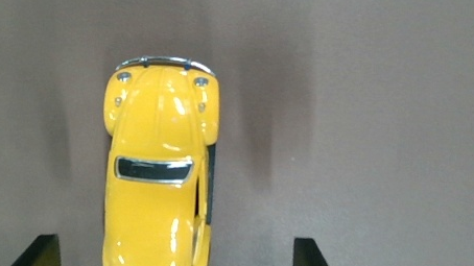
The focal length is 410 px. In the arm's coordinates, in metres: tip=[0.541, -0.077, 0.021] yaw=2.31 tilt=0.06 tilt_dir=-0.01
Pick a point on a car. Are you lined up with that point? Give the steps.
Car: at (158, 197)
Going straight down, the gripper lands at: (180, 246)
Error right in the image ≈ -0.008 m
Error up in the image ≈ 0.024 m
Image right, in the arm's axes = (cos(yaw), sin(yaw)) = (cos(2.31), sin(2.31)) = (-0.674, 0.739)
Image up, in the arm's axes = (-sin(yaw), cos(yaw)) = (-0.739, -0.674)
Move = error right × image right + error up × image up = -0.008 × (-0.674, 0.739) + 0.024 × (-0.739, -0.674) = (-0.012, -0.022) m
Goal = tip + move = (0.541, -0.077) + (-0.012, -0.022) = (0.529, -0.099) m
Length of the move = √((-0.012)² + (-0.022)²) = 0.025 m
Lined up (within 0.02 m)? 0.025 ≥ 0.02, so no
